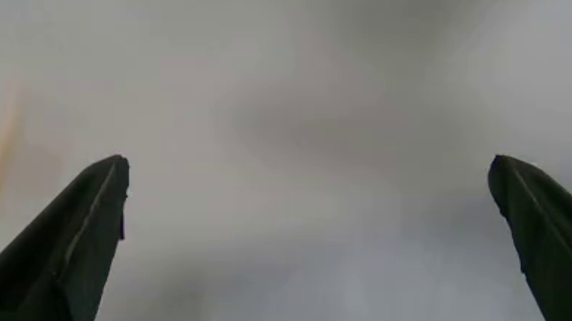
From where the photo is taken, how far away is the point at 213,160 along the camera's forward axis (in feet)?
1.017

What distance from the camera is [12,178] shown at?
0.293 metres

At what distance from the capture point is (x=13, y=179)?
0.960 ft

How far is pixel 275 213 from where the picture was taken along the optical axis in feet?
1.311

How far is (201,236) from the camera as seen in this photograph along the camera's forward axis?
1.312 feet

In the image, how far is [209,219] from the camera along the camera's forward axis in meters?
0.395

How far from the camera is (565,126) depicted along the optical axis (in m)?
0.342
